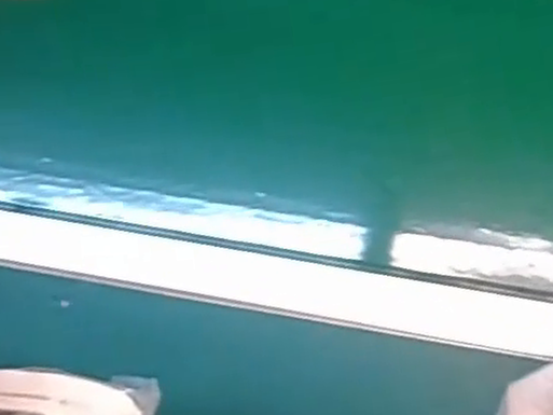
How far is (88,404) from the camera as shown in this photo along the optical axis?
0.418 m

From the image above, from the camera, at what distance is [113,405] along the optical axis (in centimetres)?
42.4

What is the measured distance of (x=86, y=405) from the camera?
0.417 m

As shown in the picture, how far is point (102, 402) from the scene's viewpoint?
1.384 feet
